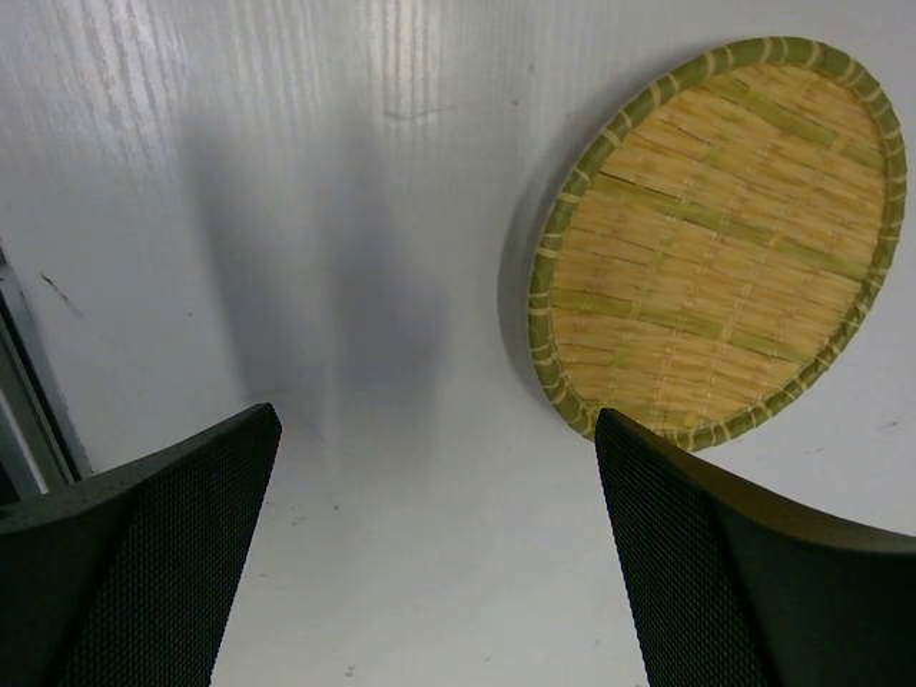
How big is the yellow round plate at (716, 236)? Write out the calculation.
True size: about 17.4 cm
Opposite edges: (589, 439), (845, 54)
Size in pixels = sqrt((845 - 589)^2 + (439 - 54)^2) = 462 px
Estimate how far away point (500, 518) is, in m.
0.285
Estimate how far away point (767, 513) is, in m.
0.079
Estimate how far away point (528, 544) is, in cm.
30.0
